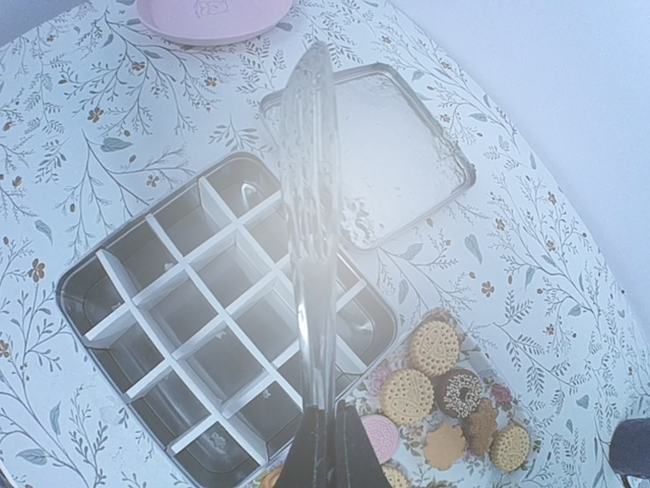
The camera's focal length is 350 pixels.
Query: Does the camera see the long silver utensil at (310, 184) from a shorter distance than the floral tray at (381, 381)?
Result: Yep
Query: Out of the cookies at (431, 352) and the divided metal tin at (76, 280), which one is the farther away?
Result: The cookies
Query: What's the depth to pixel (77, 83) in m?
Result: Approx. 0.285 m
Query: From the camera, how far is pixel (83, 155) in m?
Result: Approx. 0.265 m
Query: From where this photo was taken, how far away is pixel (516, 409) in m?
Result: Approx. 0.279 m
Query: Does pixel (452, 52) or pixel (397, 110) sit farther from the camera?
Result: Pixel (452, 52)
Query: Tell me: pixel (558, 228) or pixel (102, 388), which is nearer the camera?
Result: Pixel (102, 388)
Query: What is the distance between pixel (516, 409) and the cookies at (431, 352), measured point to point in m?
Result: Approx. 0.121 m
